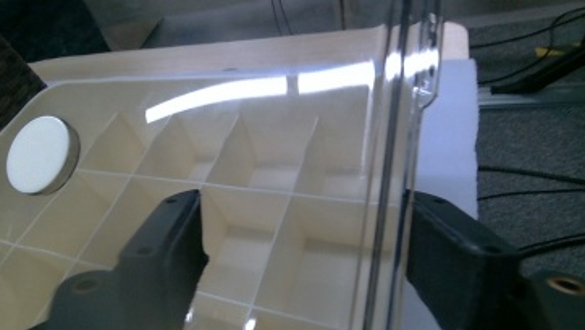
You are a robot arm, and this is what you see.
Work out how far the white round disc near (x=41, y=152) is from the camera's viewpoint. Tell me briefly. 261 mm.
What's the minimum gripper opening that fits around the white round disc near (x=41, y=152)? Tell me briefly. 51 mm or so.
